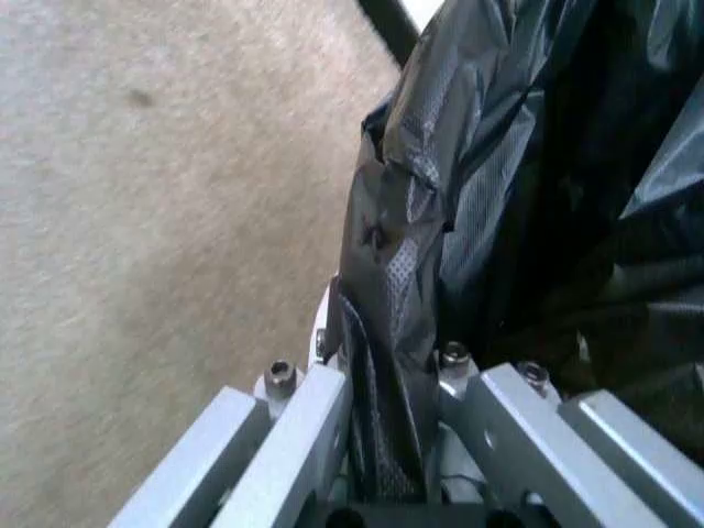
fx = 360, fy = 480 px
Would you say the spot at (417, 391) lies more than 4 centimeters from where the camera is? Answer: yes
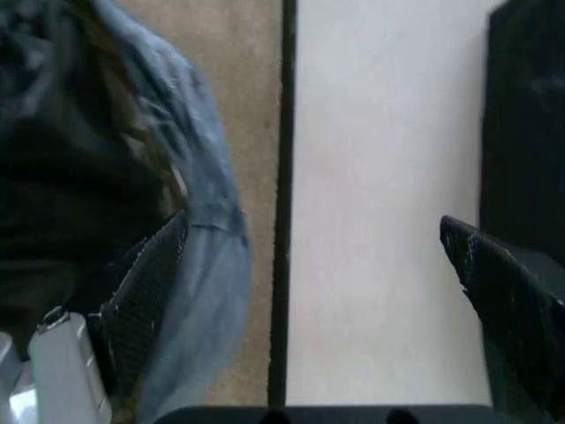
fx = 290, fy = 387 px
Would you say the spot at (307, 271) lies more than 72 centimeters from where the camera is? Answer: no
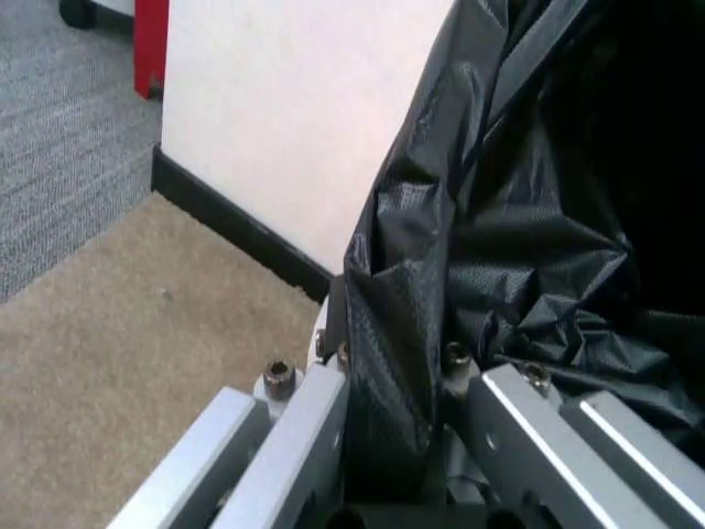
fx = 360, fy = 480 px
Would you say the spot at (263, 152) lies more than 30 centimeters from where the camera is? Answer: yes
